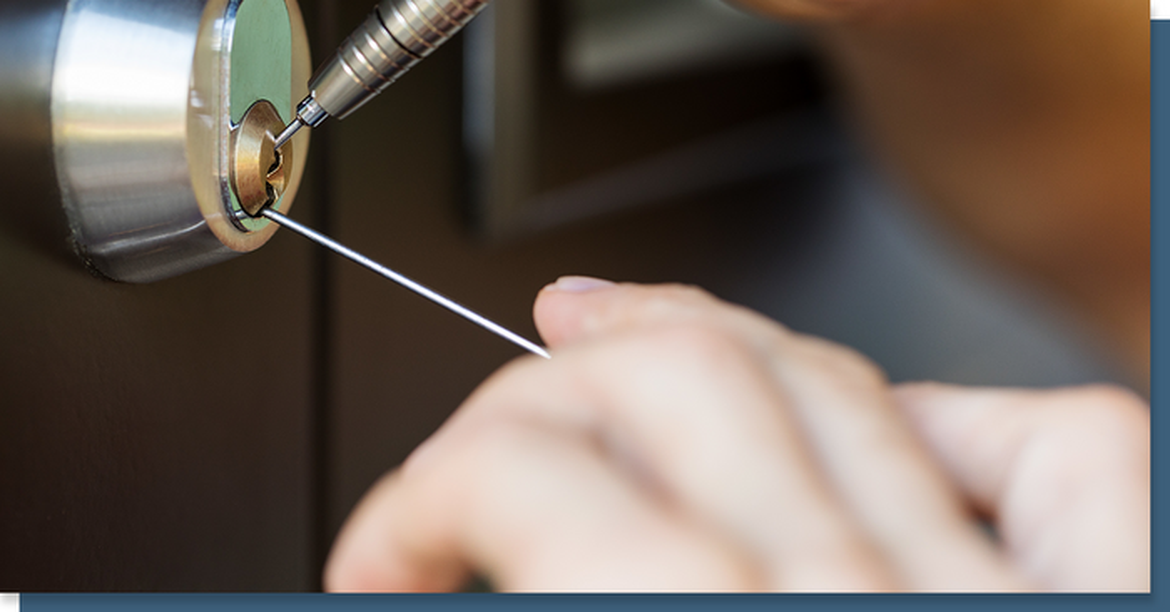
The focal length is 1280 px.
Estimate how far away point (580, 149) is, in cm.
24.6
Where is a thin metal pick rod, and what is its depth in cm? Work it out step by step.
Position in the image: (401, 280)
Edges: (261, 209), (549, 357)
Size in pixels = sqrt((549 - 261)^2 + (357 - 209)^2) = 324 px
Actual size: about 4.8 cm
Distance = focal length * actual size / size in pixels = 1280 * 4.8 / 324 = 19.0 cm
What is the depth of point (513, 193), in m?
0.239
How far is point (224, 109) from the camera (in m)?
0.183
